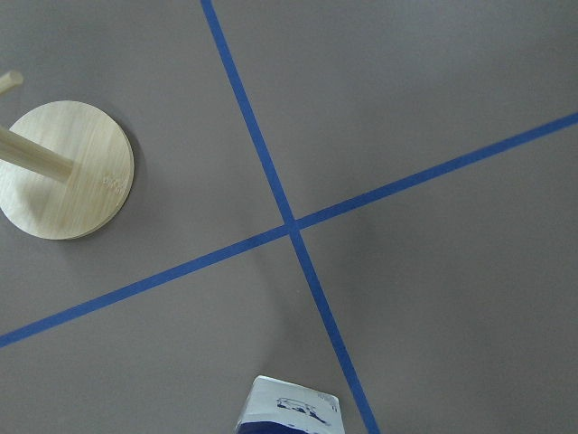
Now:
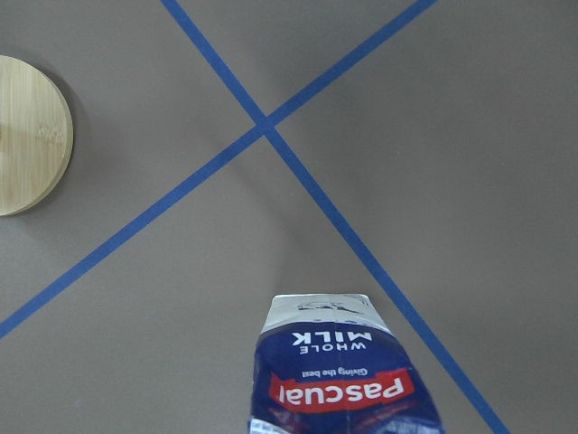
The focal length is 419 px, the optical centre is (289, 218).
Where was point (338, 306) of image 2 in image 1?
[310, 411]
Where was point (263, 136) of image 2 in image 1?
[287, 235]
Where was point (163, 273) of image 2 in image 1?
[168, 327]
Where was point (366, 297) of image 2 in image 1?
[336, 399]
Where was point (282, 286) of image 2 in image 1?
[267, 368]
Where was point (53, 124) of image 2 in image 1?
[117, 176]
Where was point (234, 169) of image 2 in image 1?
[255, 256]
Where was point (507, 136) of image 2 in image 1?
[491, 296]
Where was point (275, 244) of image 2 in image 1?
[271, 330]
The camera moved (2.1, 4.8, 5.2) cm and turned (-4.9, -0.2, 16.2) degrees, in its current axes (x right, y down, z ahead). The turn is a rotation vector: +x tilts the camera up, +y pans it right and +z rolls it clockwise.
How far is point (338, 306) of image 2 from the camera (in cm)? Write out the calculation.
In image 1: (310, 411)
Lens distortion: small
Without the rotation = (310, 411) rotated by (4.9, 0.2, -16.2) degrees = (357, 357)
Disparity in y = 357 - 306 = 51 px
Pixels from centre = 357 - 218 = 139 px
Depth = (focal length * move down - pixels from centre * move ahead) / disparity = (419 * 4.8 - 139 * 5.2) / 51 = (2011.2 - 722.8) / 51 = 1288.4 / 51 = 25.3 cm
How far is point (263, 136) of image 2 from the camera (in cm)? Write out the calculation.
In image 1: (287, 235)
Lens distortion: small
Without the rotation = (287, 235) rotated by (4.9, 0.2, -16.2) degrees = (288, 199)
Disparity in y = 199 - 136 = 63 px
Pixels from centre = 199 - 218 = -19 px
Depth = (focal length * move down - pixels from centre * move ahead) / disparity = (419 * 4.8 - (-19) * 5.2) / 63 = (2011.2 - (-98.8)) / 63 = 2110 / 63 = 33.5 cm
